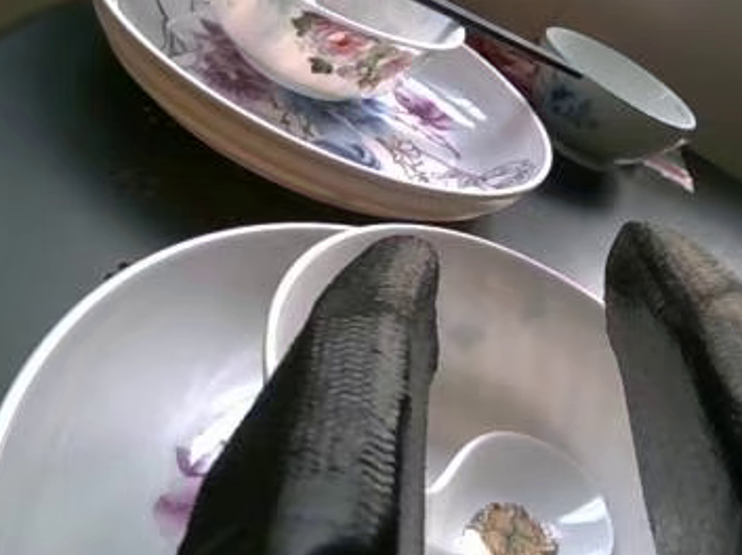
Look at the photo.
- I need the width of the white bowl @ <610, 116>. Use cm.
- I'd put it at 9cm.
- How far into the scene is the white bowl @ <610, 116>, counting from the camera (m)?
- 0.48m.
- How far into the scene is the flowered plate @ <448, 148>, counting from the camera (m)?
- Somewhere near 0.42m.
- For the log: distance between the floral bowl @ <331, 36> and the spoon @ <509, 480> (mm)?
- They're about 197mm apart.
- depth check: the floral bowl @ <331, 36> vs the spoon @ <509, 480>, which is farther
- The more distant is the floral bowl.
